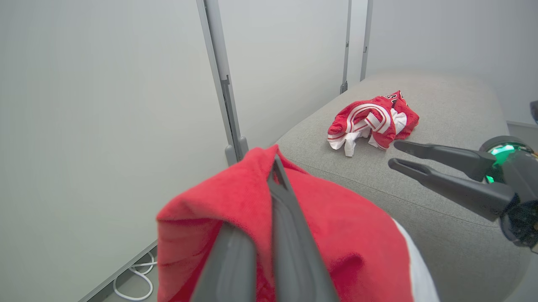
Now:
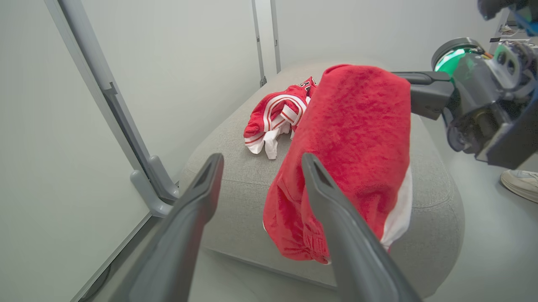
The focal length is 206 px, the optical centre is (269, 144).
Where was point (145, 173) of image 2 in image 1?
[234, 149]
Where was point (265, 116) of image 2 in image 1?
[349, 120]
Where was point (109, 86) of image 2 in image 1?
[225, 78]
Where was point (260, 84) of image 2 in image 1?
[341, 89]
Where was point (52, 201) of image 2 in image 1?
[176, 154]
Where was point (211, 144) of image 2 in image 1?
[295, 135]
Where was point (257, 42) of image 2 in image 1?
[345, 48]
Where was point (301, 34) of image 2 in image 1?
[394, 43]
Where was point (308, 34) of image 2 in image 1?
[402, 44]
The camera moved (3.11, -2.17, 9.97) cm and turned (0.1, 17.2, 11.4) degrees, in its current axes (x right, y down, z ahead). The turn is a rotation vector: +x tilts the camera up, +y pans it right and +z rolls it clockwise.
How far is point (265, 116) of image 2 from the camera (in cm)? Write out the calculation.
Match in image 1: (349, 120)
Lens distortion: small
Without the rotation = (349, 120) rotated by (-0.1, -17.2, -11.4) degrees = (278, 113)
Parallax in x = 278 - 265 = 13 px
Pixels from centre = 278 - 269 = 9 px
Depth = (focal length × move right - pixels from centre × move ahead) / parallax = (206 × 3.11 - 9 × 9.97) / 13 = (640.66 - 89.73) / 13 = 550.93 / 13 = 42.4 cm
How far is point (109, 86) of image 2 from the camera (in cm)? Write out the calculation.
Match in image 1: (225, 78)
Lens distortion: too large to triangulate
Depth by eye ≈ 53.8 cm
